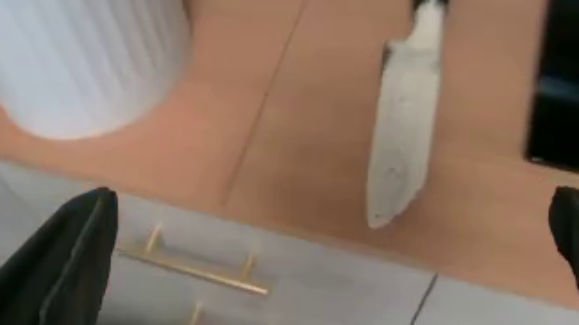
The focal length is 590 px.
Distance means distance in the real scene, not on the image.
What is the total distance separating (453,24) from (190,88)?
21.7 centimetres

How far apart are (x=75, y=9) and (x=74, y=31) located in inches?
0.57

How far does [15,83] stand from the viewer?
1.238 ft

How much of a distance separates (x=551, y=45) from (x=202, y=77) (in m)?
0.28

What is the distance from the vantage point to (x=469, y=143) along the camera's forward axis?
1.390 feet

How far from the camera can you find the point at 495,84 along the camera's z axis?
0.45 metres

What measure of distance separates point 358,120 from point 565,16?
19.6cm

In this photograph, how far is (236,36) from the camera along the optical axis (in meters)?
0.48

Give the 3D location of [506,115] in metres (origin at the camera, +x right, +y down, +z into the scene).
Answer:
(0.161, -0.035, 0.435)

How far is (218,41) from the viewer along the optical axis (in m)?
0.48

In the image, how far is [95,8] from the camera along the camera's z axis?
1.146ft

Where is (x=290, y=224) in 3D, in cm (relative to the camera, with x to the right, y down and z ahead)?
(0.1, 4.3, 40.1)

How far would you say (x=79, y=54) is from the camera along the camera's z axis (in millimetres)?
363

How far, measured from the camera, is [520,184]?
15.97 inches

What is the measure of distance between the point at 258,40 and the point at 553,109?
23.4 centimetres

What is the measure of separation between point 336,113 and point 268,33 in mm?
96

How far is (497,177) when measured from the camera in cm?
40.9

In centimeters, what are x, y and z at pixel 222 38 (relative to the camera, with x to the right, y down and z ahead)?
(-5.4, -10.0, 48.4)
